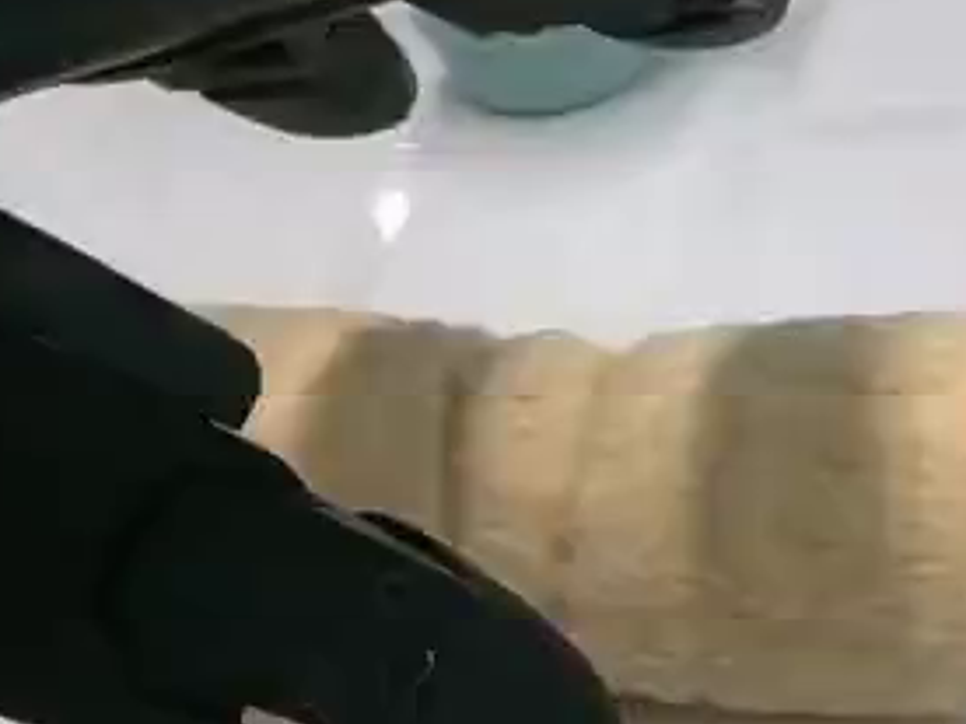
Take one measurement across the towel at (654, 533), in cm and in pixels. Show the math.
True size: about 5.7 cm
Edges: (652, 702), (657, 334)
Apparent size = sqrt((657 - 652)^2 + (702 - 334)^2) = 368 px
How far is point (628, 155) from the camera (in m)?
0.358
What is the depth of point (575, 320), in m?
0.314
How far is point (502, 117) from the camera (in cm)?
38.8
